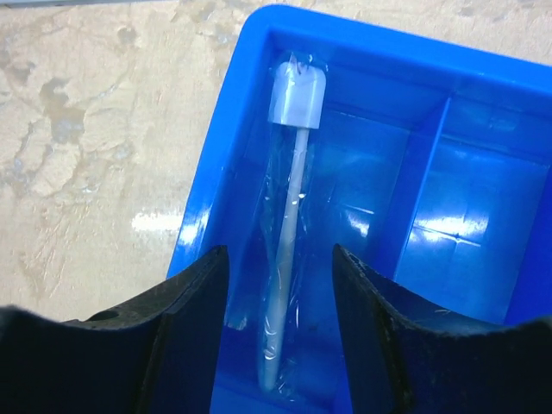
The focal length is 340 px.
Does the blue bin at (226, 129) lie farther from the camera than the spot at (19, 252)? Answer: No
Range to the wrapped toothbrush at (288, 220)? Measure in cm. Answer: About 16.1 cm
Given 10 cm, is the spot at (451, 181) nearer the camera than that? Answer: No
